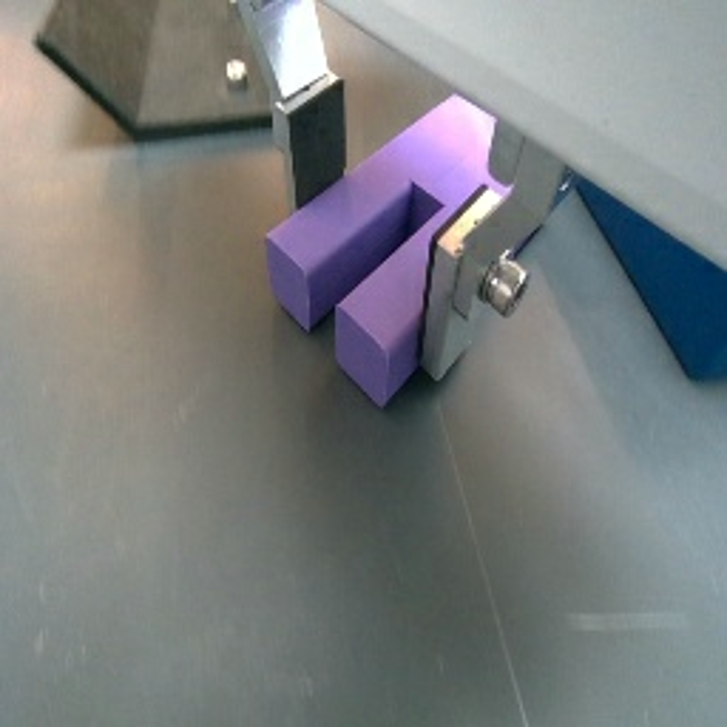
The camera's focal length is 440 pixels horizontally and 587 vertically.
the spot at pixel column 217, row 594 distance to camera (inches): 4.2
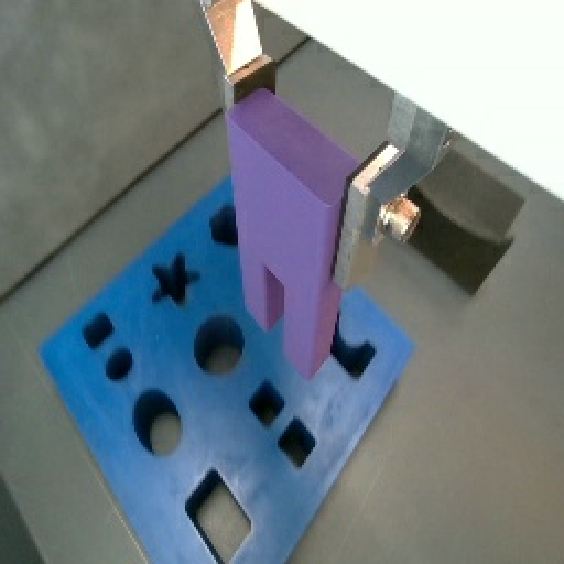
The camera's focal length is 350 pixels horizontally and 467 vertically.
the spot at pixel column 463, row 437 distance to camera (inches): 12.4
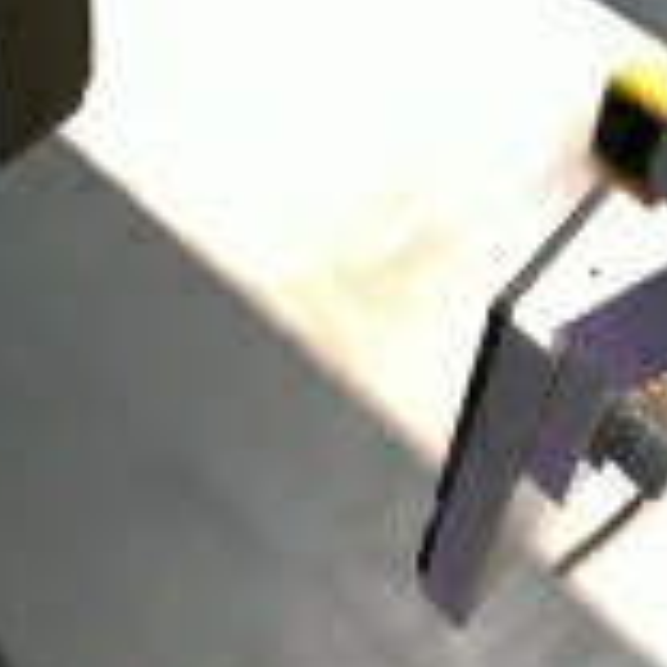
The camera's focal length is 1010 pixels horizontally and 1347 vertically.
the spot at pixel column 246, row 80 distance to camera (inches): 25.9
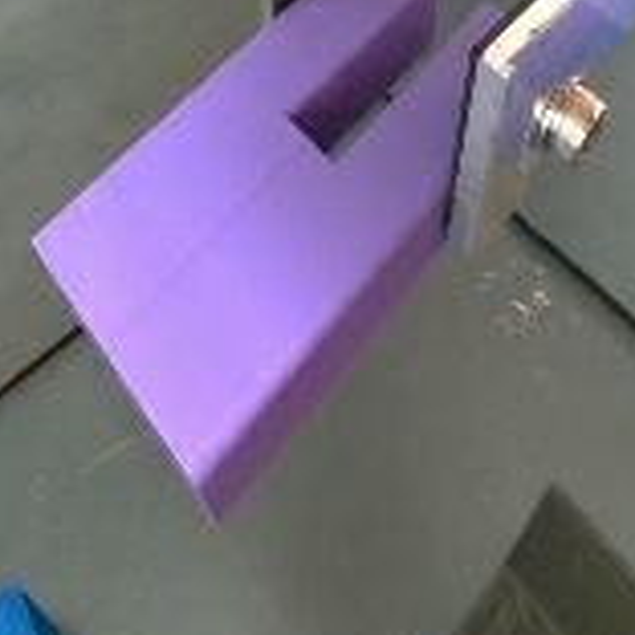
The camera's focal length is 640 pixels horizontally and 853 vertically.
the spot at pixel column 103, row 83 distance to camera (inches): 15.8
